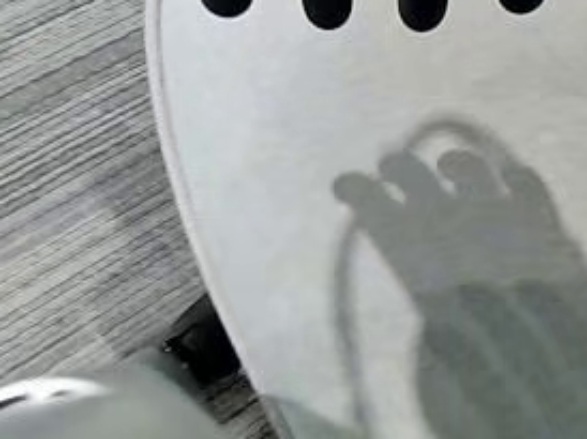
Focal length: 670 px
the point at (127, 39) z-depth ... 68.5cm
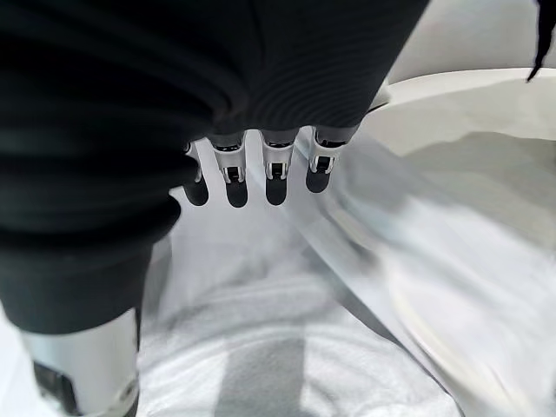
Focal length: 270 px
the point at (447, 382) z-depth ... 19.8cm
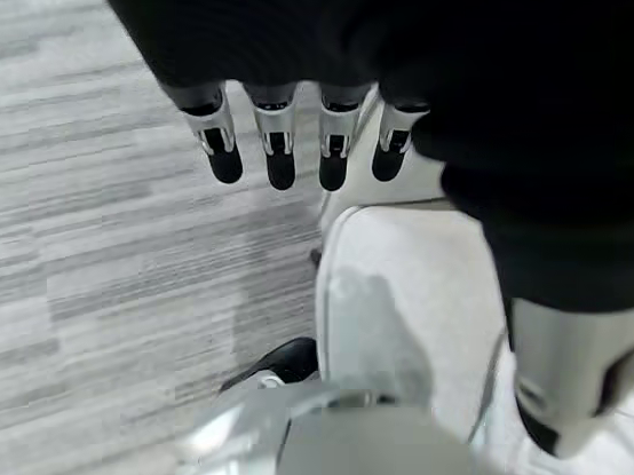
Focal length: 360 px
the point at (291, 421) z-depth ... 22.2cm
